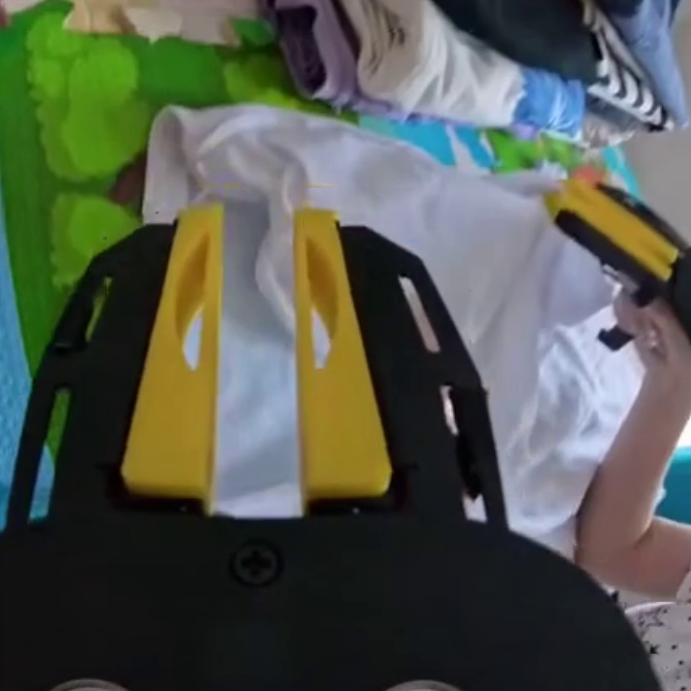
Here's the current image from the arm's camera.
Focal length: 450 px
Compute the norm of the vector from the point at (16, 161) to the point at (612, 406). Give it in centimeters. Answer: 71.9cm.
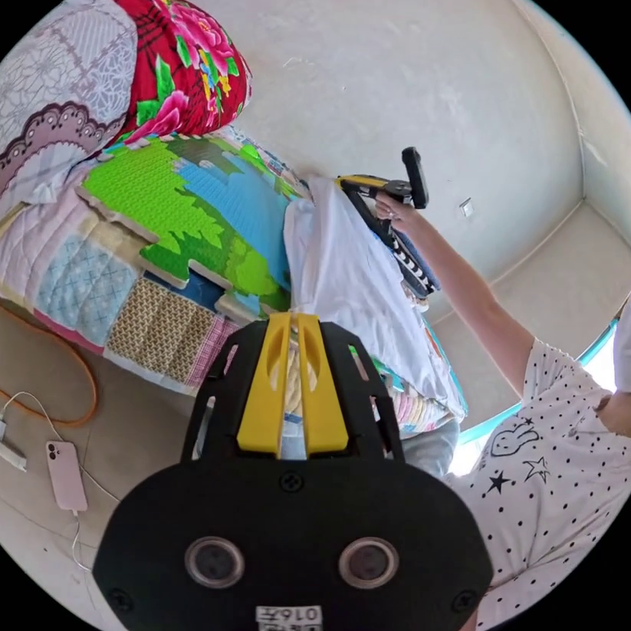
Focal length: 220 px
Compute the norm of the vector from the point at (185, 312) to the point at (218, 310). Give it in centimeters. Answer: 3.3cm.
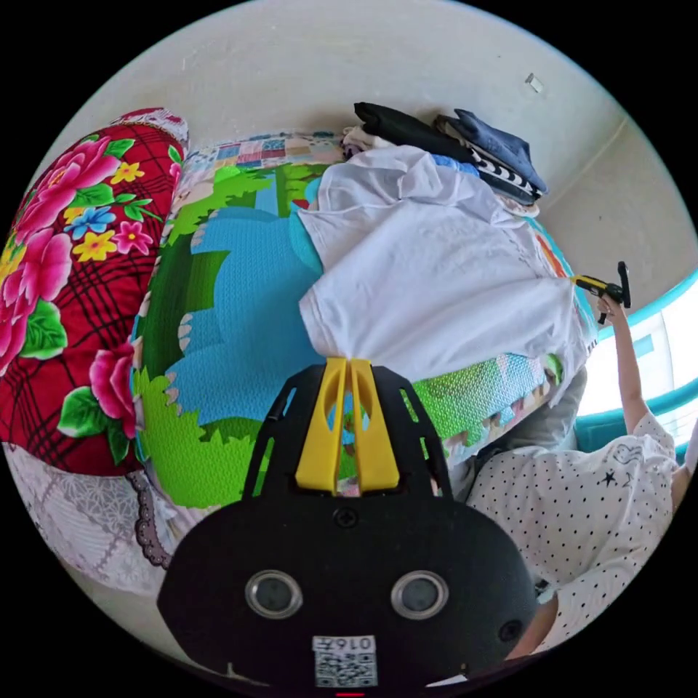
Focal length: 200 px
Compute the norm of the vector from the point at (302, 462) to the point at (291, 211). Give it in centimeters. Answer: 44.4cm.
